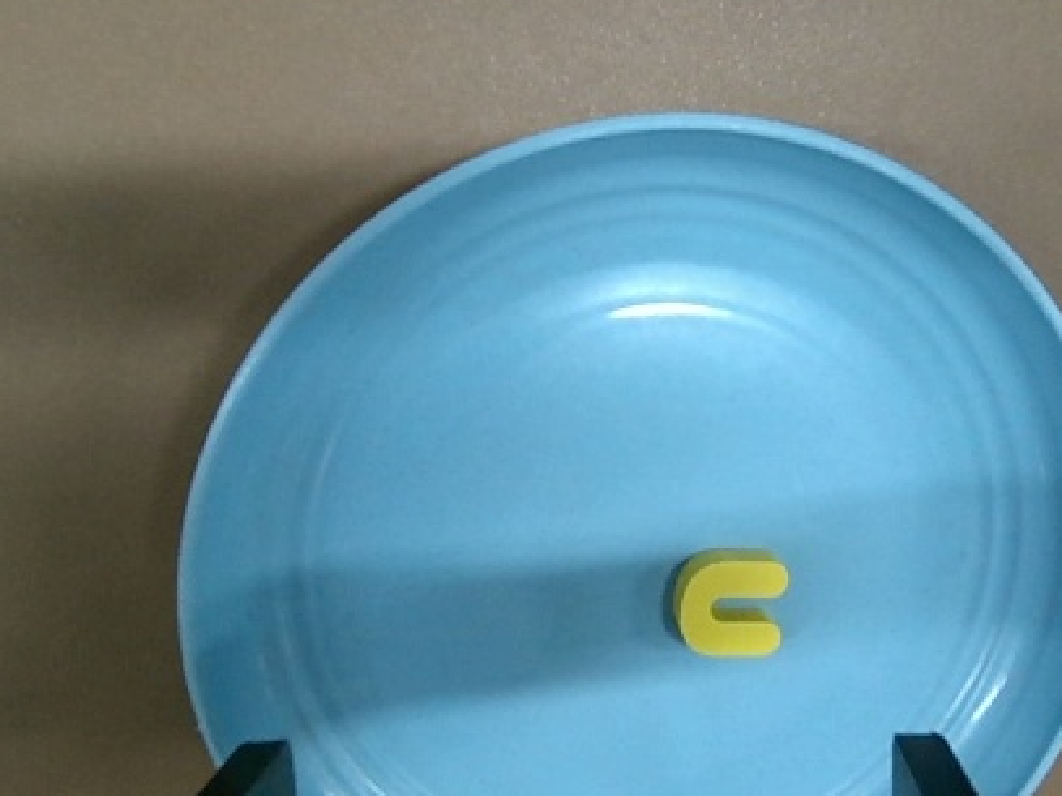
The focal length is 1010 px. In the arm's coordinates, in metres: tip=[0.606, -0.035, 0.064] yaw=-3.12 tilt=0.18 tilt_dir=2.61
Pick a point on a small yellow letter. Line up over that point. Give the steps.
Small yellow letter: pixel (700, 609)
Where the gripper would land: (568, 594)
Offset right in the picture ≈ 0.029 m
Offset up in the picture ≈ -0.004 m
Picture right, in the arm's axes = (cos(yaw), sin(yaw)) = (cos(-3.12), sin(-3.12)) = (-1.000, -0.022)
Picture up, in the arm's axes = (-sin(yaw), cos(yaw)) = (0.022, -1.000)
Move = offset right × picture right + offset up × picture up = 0.029 × (-1.000, -0.022) + (-0.004) × (0.022, -1.000) = (-0.029, 0.003) m
New position = tip + move = (0.606, -0.035) + (-0.029, 0.003) = (0.577, -0.032) m
Length of the move = √((-0.029)² + 0.003²) = 0.029 m
Lined up already (within 0.02 m)? 0.029 ≥ 0.02, so no
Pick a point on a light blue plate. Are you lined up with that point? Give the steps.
Light blue plate: pixel (424, 403)
Where the gripper would land: (568, 594)
Offset right in the picture ≈ -0.028 m
Offset up in the picture ≈ 0.045 m
Picture right, in the arm's axes = (cos(yaw), sin(yaw)) = (cos(-3.12), sin(-3.12)) = (-1.000, -0.022)
Picture up, in the arm's axes = (-sin(yaw), cos(yaw)) = (0.022, -1.000)
Move = offset right × picture right + offset up × picture up = -0.028 × (-1.000, -0.022) + 0.045 × (0.022, -1.000) = (0.029, -0.044) m
New position = tip + move = (0.606, -0.035) + (0.029, -0.044) = (0.635, -0.079) m
Length of the move = √(0.029² + (-0.044)²) = 0.053 m
Lined up (within 0.02 m)? 0.053 ≥ 0.02, so no
